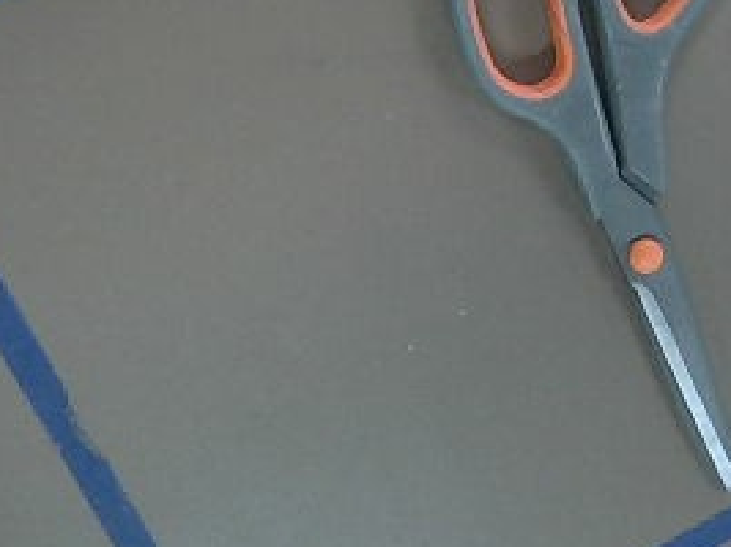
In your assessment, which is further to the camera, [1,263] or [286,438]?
[286,438]

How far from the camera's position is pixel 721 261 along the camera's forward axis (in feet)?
1.187

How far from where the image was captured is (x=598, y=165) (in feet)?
1.114

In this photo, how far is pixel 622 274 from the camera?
356 millimetres

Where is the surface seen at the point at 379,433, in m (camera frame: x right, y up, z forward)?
(0.004, -0.044, 0.360)

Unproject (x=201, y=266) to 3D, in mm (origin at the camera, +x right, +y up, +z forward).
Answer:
(-43, 2, 339)

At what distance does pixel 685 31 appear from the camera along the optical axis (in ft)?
1.119

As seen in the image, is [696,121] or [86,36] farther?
[696,121]

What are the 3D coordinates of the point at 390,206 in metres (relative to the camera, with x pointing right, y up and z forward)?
(0.007, 0.018, 0.343)

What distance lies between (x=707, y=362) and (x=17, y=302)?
0.631 ft

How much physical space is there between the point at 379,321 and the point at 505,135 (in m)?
0.062

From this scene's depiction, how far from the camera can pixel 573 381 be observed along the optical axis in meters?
0.365

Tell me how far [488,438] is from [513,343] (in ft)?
0.095

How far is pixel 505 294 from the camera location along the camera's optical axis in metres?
0.355

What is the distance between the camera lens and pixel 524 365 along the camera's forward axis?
0.361 meters

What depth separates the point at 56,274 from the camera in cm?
33.4

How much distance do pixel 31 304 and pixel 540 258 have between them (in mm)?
137

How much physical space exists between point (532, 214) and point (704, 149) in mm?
52

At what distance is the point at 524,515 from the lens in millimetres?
374

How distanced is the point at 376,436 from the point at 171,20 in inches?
5.04
